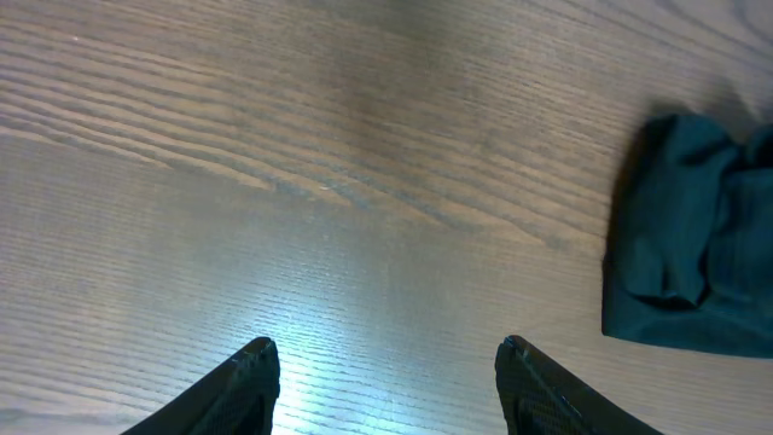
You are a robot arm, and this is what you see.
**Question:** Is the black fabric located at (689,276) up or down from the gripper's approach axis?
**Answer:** Down.

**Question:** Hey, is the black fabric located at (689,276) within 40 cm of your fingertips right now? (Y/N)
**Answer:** Y.

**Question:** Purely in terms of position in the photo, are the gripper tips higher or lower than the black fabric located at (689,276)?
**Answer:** Lower.

